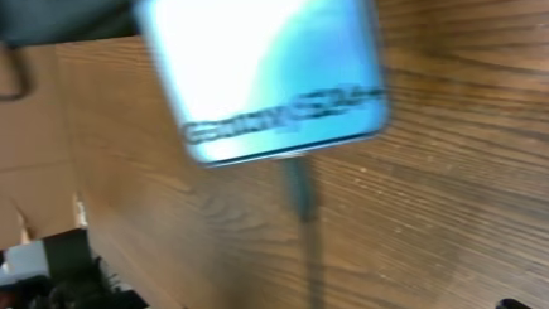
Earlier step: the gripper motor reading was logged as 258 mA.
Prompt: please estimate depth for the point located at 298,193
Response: 0.347 m

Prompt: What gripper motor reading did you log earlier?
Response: 258 mA

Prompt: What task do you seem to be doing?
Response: You seem to be plugging a cable into the light-blue device or unplugging it.

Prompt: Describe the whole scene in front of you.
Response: A blurry, light-blue rectangular item with dark printed lettering is near the top of the view, over a wood-grain surface. A dark, cable-like strip runs down from its lower edge. At the lower left, past the edge of the wood, there are some dark and grey items and a tan area.

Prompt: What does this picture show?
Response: A shiny light-blue device or box with dark lettering is above a brown wooden surface, with a dark cable-like strip below it.

